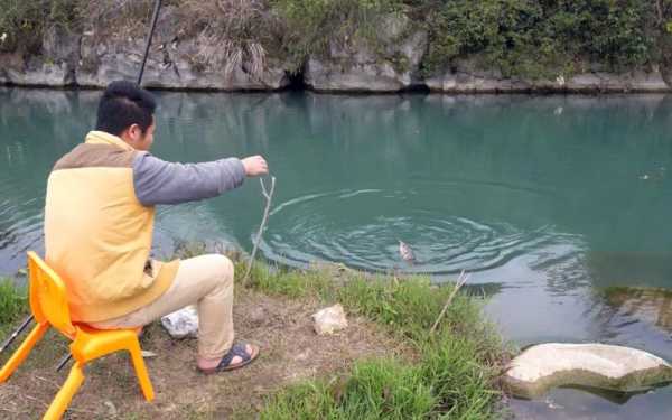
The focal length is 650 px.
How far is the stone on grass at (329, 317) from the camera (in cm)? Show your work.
Endpoints: (313, 326), (346, 314)
Physical size ≈ 20.8 cm
Size in pixels = √((346 - 313)² + (326 - 314)²) = 35 px
Depth = focal length · physical size / size in pixels = 650 · 20.8 / 35 = 386.3 cm
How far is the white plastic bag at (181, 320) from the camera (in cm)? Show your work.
Endpoints: (160, 322), (198, 322)
Physical size ≈ 21.3 cm
Size in pixels = 198 - 160 = 38 px
Depth = focal length · physical size / size in pixels = 650 · 21.3 / 38 = 364.3 cm
